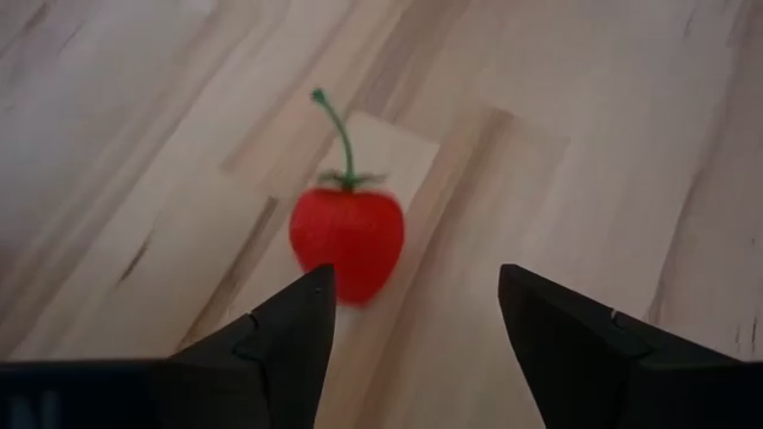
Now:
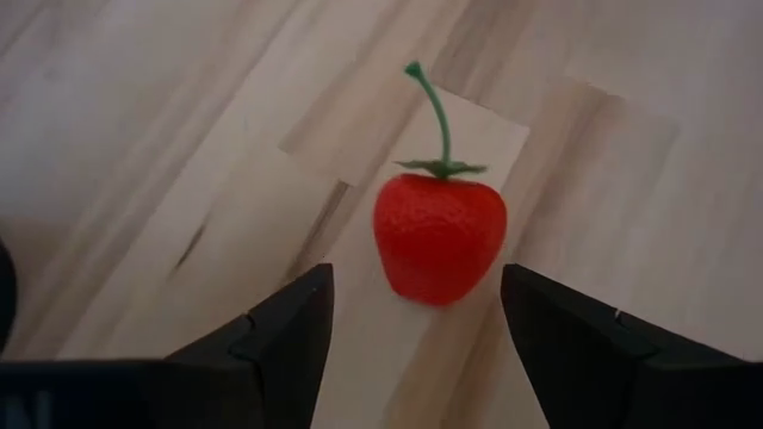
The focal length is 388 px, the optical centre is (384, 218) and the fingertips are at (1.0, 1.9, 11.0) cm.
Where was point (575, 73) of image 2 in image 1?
[481, 95]
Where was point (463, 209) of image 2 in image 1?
[366, 216]
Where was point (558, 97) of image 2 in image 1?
[465, 116]
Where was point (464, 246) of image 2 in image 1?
[369, 249]
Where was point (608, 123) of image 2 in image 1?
[509, 139]
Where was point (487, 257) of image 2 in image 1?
[387, 256]
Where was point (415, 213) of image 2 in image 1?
[326, 222]
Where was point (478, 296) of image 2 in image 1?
[393, 294]
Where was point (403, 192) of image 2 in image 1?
[315, 204]
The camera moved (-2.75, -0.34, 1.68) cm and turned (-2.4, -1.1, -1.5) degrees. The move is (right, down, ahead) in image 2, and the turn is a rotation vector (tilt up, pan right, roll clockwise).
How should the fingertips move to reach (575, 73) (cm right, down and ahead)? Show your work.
Match in image 1: (481, 95)
Lens distortion: small
Corrected for the turn = (481, 95) rotated by (2.4, 1.1, 1.5) degrees = (494, 79)
Disparity in x = 494 − 575 = -81 px
Pixels from centre = 494 − 384 = 110 px
Depth = (focal length × move right − pixels from centre × move ahead) / disparity = (388 × (-2.75) − 110 × 1.68) / (-81) = (-1067 − 184.8) / (-81) = -1251.8 / (-81) = 15.5 cm
Right of the camera = (x − centre x) × depth / focal length = (575 − 384) × 15.5 / 388 = 7.6 cm
Down from the camera = (y − centre y) × depth / focal length = (73 − 218) × 15.5 / 388 = -5.8 cm
Offset = (right, down, depth) − fingertips = (7.6, -5.8, 15.5) − (1.0, 1.9, 11.0) = (6.6, -7.7, 4.5) cm
If I closed now, would that point be between the fingertips? no
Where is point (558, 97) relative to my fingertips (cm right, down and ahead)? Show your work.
Match in image 1: (465, 116)
Lens distortion: small
Corrected for the turn = (465, 116) rotated by (2.4, 1.1, 1.5) degrees = (477, 100)
Disparity in x = 477 − 558 = -81 px
Pixels from centre = 477 − 384 = 93 px
Depth = (focal length × move right − pixels from centre × move ahead) / disparity = (388 × (-2.75) − 93 × 1.68) / (-81) = (-1067 − 156.24) / (-81) = -1223.24 / (-81) = 15.1 cm
Right of the camera = (x − centre x) × depth / focal length = (558 − 384) × 15.1 / 388 = 6.8 cm
Down from the camera = (y − centre y) × depth / focal length = (97 − 218) × 15.1 / 388 = -4.7 cm
Offset = (right, down, depth) − fingertips = (6.8, -4.7, 15.1) − (1.0, 1.9, 11.0) = (5.8, -6.6, 4.1) cm
If I closed now, would that point be between the fingertips? no
